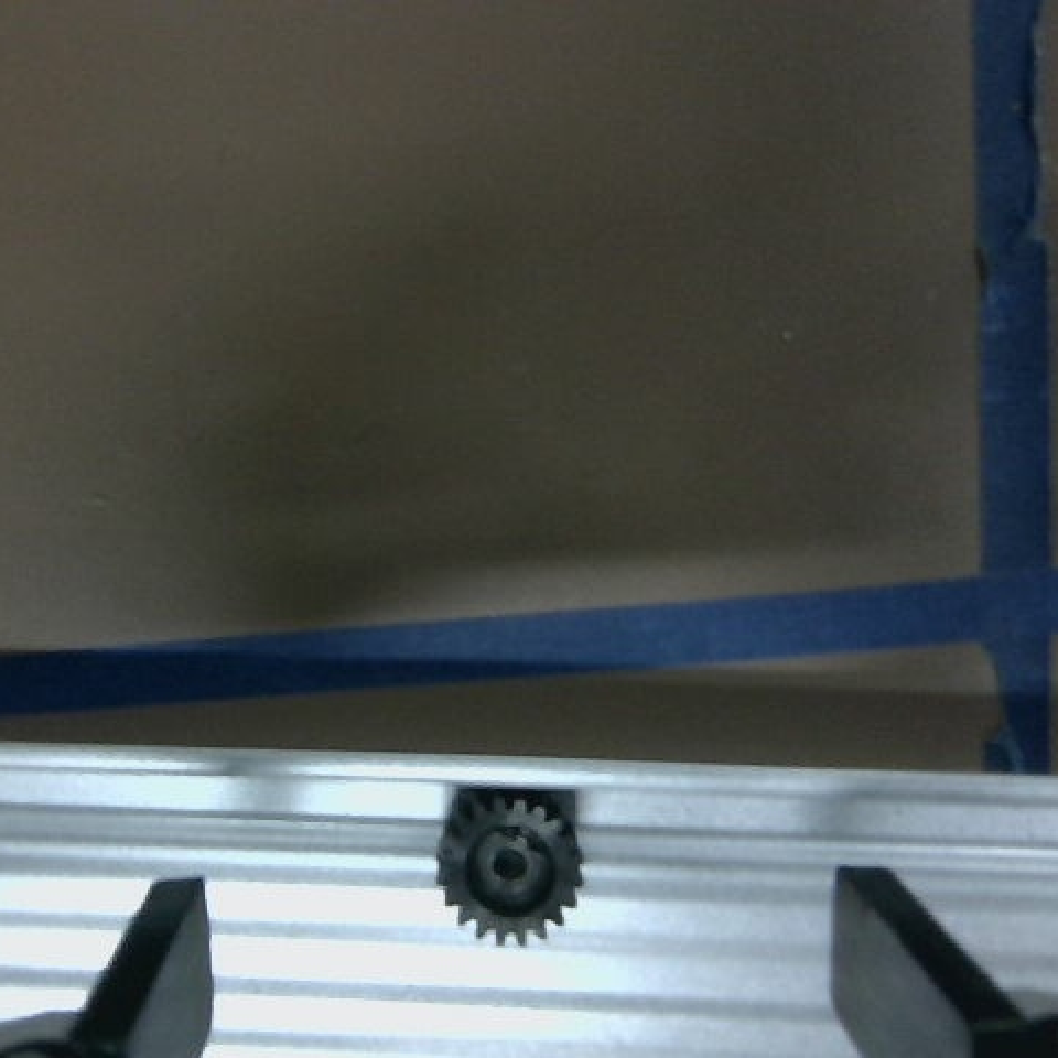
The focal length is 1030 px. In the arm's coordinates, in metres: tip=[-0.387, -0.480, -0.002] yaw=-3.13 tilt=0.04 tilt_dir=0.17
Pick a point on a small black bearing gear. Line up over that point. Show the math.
Small black bearing gear: pixel (510, 858)
Where the gripper would land: (514, 898)
Error right in the picture ≈ -0.001 m
Error up in the picture ≈ 0.010 m
Picture right, in the arm's axes = (cos(yaw), sin(yaw)) = (cos(-3.13), sin(-3.13)) = (-1.000, -0.012)
Picture up, in the arm's axes = (-sin(yaw), cos(yaw)) = (0.012, -1.000)
Move = error right × picture right + error up × picture up = -0.001 × (-1.000, -0.012) + 0.010 × (0.012, -1.000) = (0.001, -0.010) m
Goal = tip + move = (-0.387, -0.480) + (0.001, -0.010) = (-0.386, -0.490) m
Distance to move = √(0.001² + (-0.010)²) = 0.010 m
Lined up already (within 0.02 m)? 0.010 < 0.02, so yes
